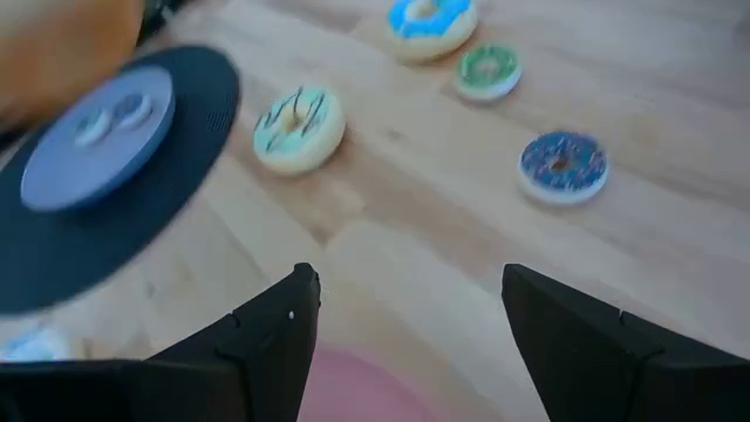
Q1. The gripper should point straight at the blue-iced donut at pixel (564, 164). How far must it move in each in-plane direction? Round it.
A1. Right: 10 cm; up: 0 cm.

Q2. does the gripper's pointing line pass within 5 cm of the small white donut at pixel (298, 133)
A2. Nope.

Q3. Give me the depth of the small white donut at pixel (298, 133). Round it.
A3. ~30 cm.

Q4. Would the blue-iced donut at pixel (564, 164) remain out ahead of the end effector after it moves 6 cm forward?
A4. Yep.

